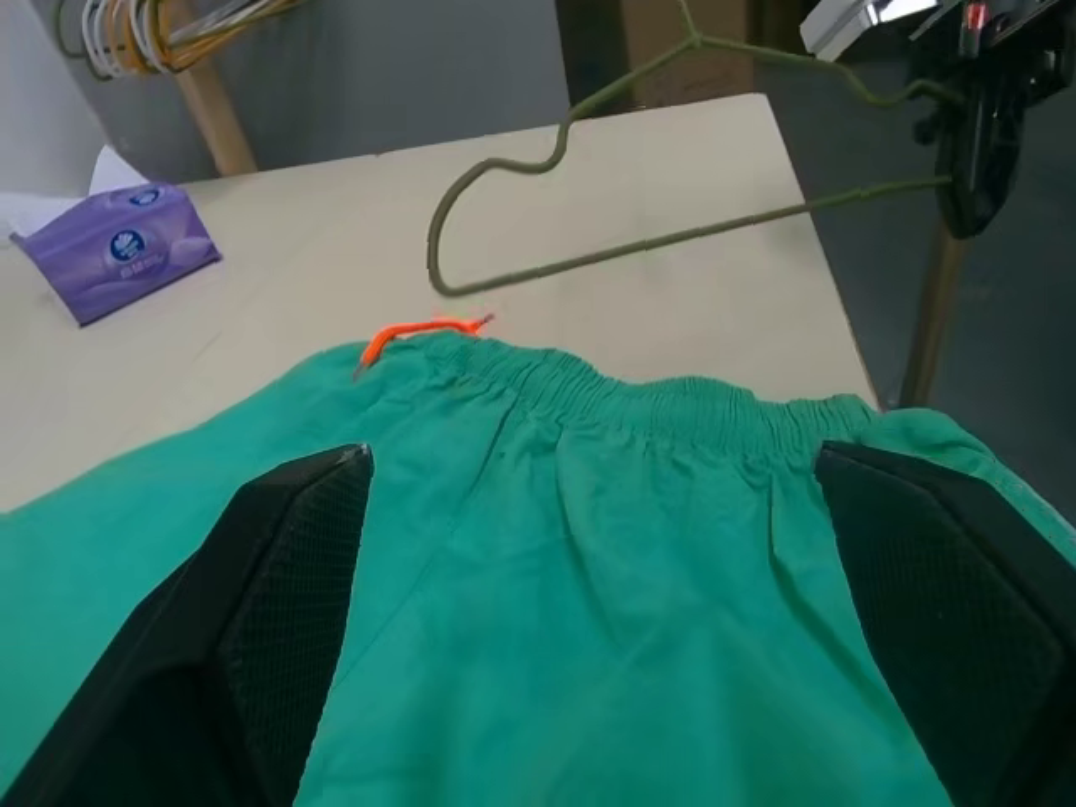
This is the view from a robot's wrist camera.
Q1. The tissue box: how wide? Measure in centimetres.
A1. 8.3

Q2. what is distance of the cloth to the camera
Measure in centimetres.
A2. 19.3

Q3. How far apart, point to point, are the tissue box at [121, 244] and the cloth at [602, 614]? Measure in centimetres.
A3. 49.1

